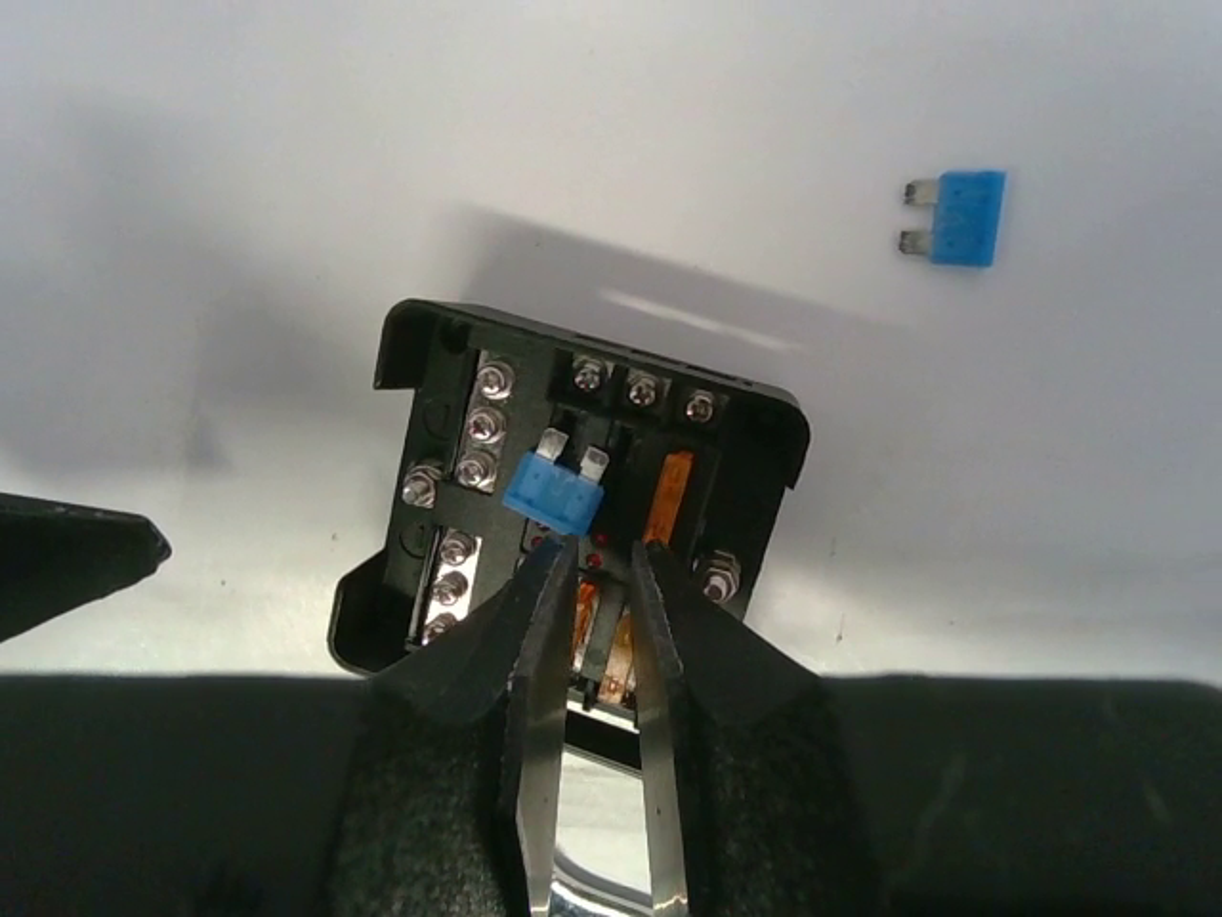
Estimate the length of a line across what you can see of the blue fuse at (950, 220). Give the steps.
Real size ≈ 1.9 cm
Edges: (945, 265), (956, 172)
Size in pixels = sqrt((956 - 945)^2 + (265 - 172)^2) = 94 px
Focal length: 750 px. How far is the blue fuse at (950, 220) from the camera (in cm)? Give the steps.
Distance = focal length * real size / size in pixels = 750 * 1.9 / 94 = 15.2 cm
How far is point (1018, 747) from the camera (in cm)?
3.2
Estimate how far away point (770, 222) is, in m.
0.164
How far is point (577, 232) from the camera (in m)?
0.173
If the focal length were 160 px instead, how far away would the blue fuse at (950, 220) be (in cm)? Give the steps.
Distance = focal length * real size / size in pixels = 160 * 1.9 / 94 = 3.2 cm
